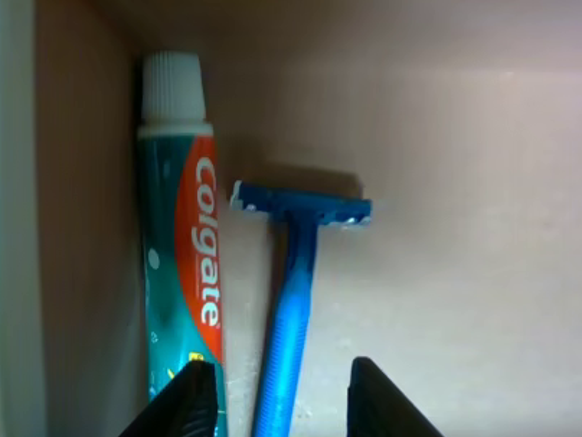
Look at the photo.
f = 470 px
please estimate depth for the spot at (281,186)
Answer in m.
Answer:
~0.148 m
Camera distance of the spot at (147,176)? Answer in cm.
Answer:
~12.2 cm
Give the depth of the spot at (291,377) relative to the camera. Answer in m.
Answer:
~0.146 m
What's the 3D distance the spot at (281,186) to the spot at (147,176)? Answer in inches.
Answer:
~1.7 in
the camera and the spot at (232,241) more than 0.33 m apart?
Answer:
no
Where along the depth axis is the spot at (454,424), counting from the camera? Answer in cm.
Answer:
~16.5 cm
